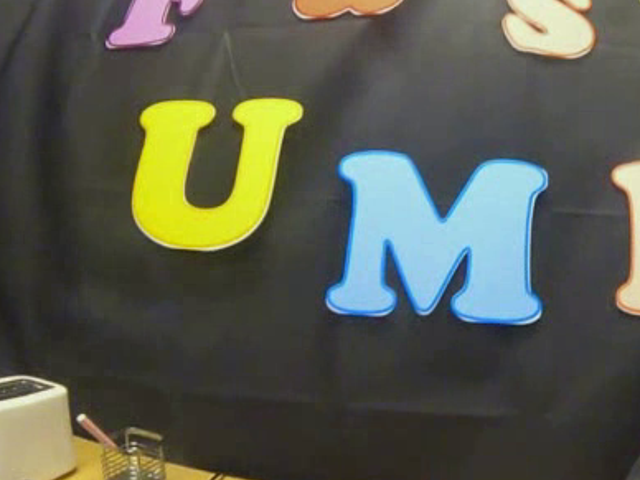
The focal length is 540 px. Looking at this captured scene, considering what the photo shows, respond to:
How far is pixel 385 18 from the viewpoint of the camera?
3.305 ft

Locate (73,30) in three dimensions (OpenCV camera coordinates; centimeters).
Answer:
(-63.6, -57.1, 111.2)

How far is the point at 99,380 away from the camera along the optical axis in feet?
3.165

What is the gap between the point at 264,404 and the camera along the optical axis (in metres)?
0.896

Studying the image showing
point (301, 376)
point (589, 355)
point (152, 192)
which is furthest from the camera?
point (152, 192)

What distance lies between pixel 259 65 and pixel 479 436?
0.901 m

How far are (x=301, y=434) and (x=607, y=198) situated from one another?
717 mm

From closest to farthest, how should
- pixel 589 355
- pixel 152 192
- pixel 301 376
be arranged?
pixel 589 355
pixel 301 376
pixel 152 192

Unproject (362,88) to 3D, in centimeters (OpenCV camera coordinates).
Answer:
(7.0, -32.9, 97.8)

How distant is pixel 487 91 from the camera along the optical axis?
0.919 metres

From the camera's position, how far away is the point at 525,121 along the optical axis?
888mm

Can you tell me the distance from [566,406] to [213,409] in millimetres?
623

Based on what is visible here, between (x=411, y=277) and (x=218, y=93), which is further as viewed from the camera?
(x=218, y=93)

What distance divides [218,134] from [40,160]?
1.394 ft

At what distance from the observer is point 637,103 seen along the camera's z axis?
0.843m

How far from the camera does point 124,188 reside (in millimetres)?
1022

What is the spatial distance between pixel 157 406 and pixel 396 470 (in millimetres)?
465

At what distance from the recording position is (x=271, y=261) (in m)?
0.945

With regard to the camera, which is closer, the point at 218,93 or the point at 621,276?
the point at 621,276

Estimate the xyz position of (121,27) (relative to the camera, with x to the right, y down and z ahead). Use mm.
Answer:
(-495, -556, 1099)

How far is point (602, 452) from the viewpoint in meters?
0.732

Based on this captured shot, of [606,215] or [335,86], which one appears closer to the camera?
[606,215]

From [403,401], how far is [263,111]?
0.656 meters
